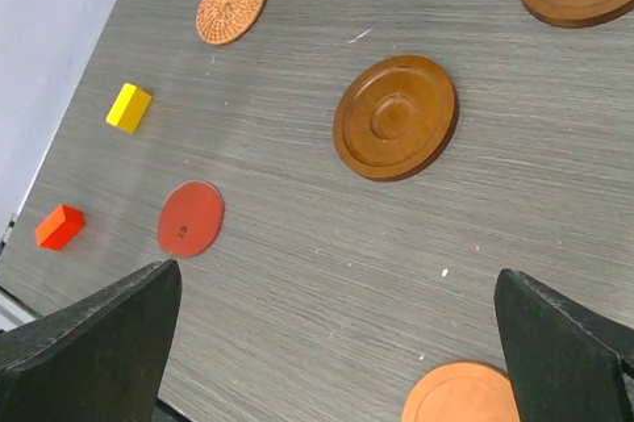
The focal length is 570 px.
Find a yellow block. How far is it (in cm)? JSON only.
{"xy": [133, 99], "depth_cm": 64.3}
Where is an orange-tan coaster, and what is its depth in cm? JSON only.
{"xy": [230, 7], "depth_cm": 62.7}
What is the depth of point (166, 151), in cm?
61.7
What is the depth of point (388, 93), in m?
0.475
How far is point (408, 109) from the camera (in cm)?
46.2
